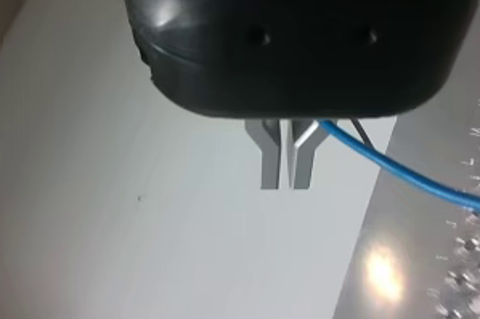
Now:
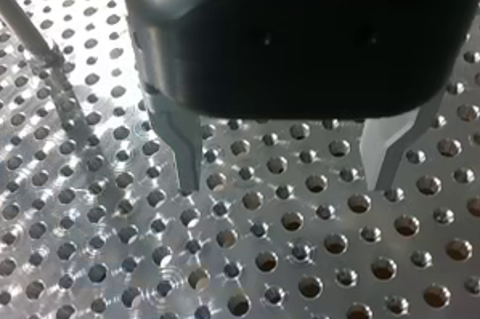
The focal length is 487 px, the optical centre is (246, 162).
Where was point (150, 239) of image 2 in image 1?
out of view
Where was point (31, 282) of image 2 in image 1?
out of view
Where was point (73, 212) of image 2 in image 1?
out of view
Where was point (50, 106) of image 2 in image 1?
out of view
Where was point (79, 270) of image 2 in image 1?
out of view
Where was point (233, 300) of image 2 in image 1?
out of view
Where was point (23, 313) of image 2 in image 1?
out of view
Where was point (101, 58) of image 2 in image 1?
out of view
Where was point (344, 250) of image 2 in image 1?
out of view
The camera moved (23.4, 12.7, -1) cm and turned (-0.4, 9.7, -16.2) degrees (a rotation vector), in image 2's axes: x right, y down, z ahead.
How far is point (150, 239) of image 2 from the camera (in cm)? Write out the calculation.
In image 1: out of view, so can't triangulate
Estimated depth ≈ 21.1 cm
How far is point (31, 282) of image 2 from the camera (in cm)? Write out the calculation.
In image 1: out of view, so can't triangulate
Estimated depth ≈ 21.2 cm
